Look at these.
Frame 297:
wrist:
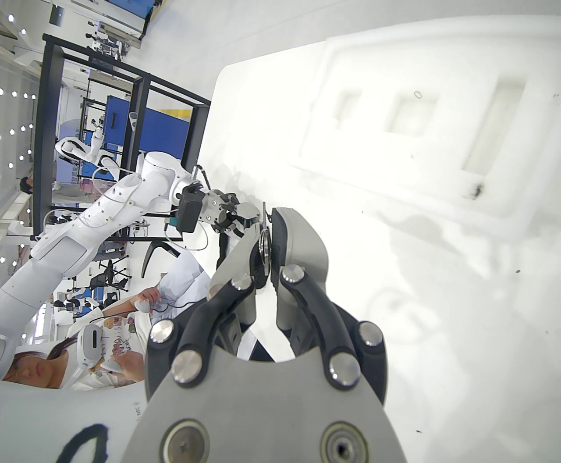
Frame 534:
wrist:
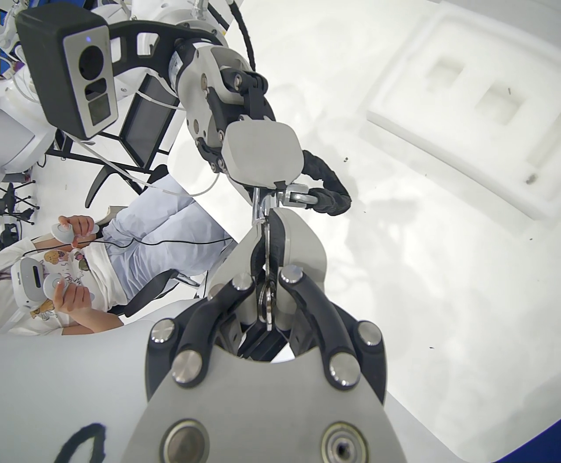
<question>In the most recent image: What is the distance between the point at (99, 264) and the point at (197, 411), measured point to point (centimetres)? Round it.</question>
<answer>86 centimeters.</answer>
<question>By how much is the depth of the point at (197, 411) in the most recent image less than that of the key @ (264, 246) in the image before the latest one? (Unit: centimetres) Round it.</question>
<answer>6 centimeters.</answer>
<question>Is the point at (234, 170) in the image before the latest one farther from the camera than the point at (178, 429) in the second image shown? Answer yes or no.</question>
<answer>Yes.</answer>
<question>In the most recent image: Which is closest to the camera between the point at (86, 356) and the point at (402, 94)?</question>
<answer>The point at (86, 356).</answer>
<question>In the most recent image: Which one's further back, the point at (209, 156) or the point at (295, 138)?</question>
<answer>The point at (209, 156).</answer>
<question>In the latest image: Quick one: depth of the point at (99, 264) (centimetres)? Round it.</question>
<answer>68 centimeters.</answer>
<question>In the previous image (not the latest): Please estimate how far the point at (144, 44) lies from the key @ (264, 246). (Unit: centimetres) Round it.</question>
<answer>608 centimeters.</answer>
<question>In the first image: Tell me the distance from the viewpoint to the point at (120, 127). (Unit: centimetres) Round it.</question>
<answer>171 centimeters.</answer>
